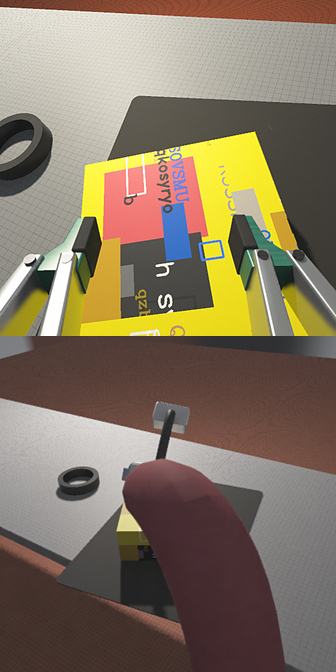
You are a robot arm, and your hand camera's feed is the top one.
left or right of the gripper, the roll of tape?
Left
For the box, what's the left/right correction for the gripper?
Right: 10 millimeters
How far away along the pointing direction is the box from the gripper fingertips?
30 millimeters
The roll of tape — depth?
316 millimeters
